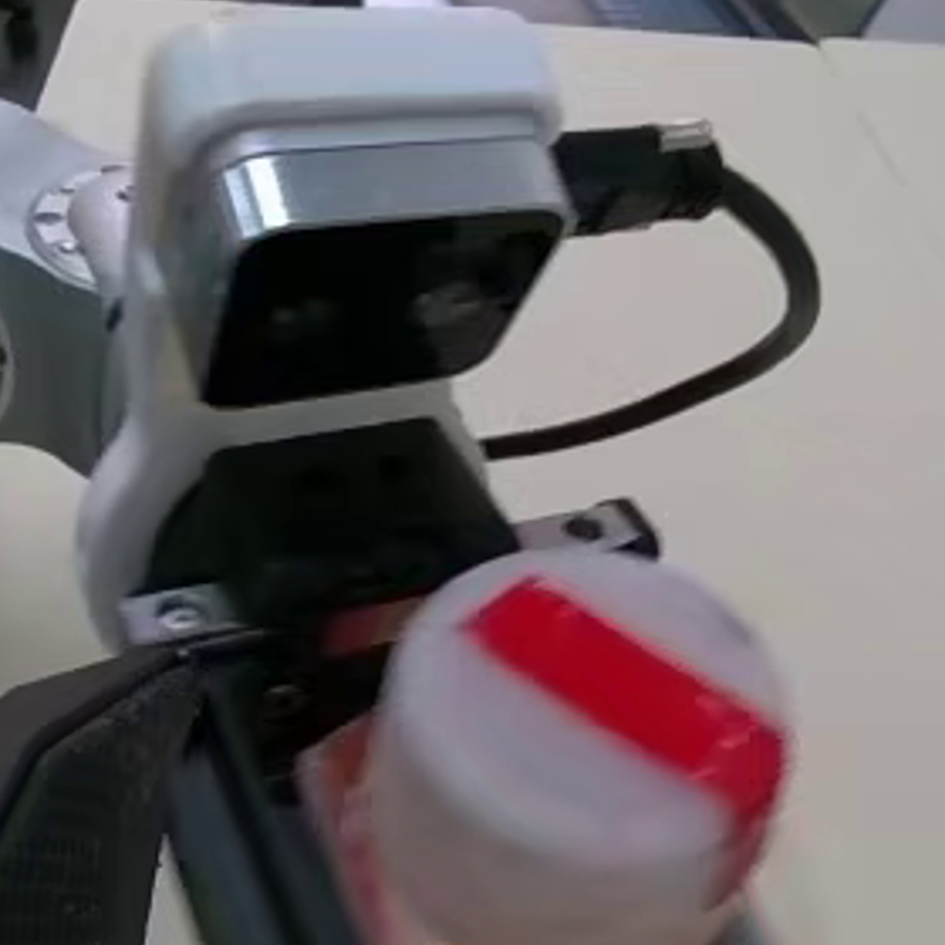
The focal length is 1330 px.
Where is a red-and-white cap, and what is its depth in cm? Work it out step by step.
Pixel: (582, 730)
Endpoints: (380, 721), (769, 819)
Size in pixels = sqrt((769 - 380)^2 + (819 - 721)^2) = 401 px
Real size ≈ 3.5 cm
Depth = focal length * real size / size in pixels = 1330 * 3.5 / 401 = 11.6 cm
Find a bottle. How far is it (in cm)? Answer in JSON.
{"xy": [545, 818], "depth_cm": 11.0}
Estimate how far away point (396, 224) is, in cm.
14.1
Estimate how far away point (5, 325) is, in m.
0.24
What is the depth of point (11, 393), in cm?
25.4
